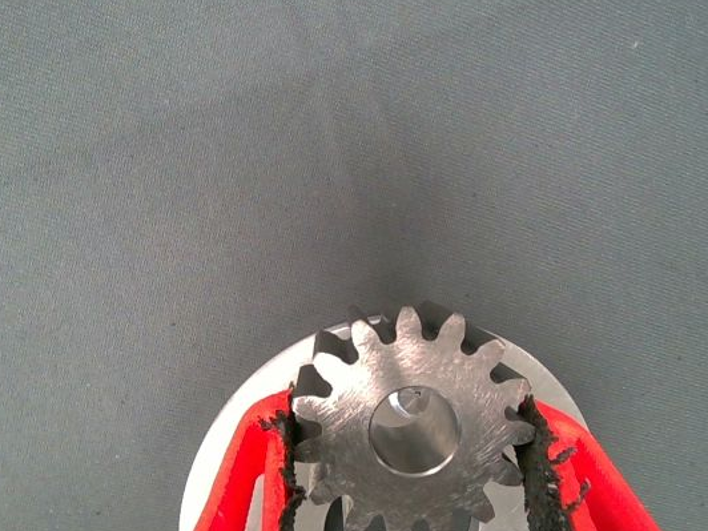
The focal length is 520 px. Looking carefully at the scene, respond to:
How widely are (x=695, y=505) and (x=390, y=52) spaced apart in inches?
7.71

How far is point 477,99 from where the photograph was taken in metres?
0.165

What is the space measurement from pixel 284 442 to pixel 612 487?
49mm

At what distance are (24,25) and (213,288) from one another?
3.50 inches

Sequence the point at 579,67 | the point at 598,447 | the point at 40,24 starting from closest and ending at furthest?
the point at 598,447
the point at 40,24
the point at 579,67

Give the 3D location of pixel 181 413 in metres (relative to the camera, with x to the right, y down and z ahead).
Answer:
(-0.054, 0.046, 0.159)

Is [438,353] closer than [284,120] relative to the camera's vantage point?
Yes

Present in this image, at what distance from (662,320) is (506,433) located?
12.5 cm

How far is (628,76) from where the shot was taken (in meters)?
0.172

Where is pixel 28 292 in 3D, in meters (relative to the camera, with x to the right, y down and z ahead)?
(-0.095, 0.008, 0.151)

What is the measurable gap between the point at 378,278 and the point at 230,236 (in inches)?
1.87

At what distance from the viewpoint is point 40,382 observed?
0.153m

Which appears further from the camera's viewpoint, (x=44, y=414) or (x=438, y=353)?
(x=44, y=414)

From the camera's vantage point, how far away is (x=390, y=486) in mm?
87

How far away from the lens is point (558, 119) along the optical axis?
0.557ft

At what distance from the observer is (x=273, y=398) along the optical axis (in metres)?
0.091

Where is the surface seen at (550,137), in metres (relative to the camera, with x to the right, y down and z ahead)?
(0.064, -0.041, 0.170)

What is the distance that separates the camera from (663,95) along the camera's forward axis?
0.174 meters

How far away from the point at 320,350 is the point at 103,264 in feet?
0.318

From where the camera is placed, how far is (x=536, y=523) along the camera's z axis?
0.078m

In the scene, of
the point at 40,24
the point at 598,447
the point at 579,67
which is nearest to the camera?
the point at 598,447

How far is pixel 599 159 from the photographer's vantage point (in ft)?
0.566
